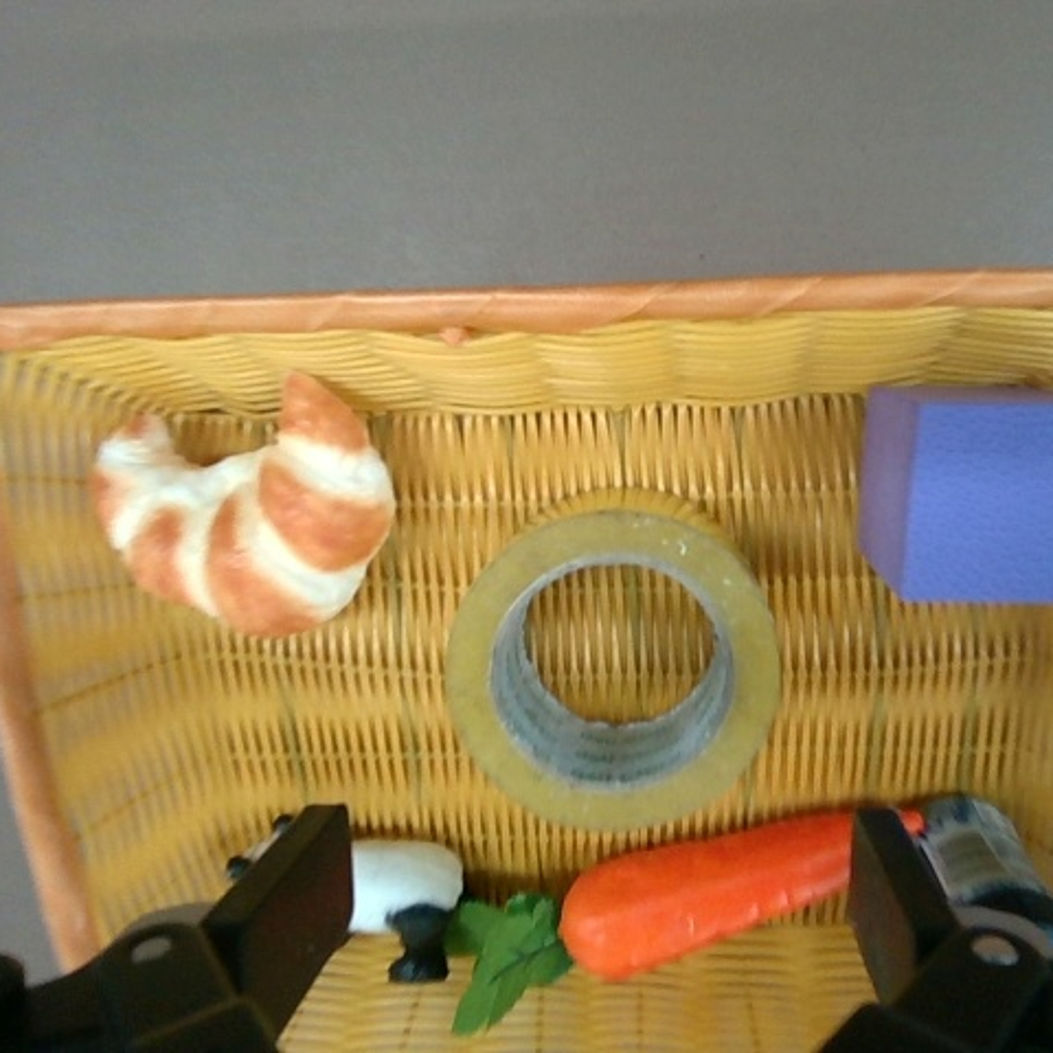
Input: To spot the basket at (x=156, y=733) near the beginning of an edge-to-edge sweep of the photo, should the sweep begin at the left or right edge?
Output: Left
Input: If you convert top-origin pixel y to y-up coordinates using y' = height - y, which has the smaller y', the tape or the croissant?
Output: The tape
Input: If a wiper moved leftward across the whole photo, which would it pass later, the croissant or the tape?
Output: The croissant
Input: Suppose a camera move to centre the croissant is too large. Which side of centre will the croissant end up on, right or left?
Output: Right
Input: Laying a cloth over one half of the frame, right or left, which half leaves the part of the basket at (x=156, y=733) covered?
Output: Left
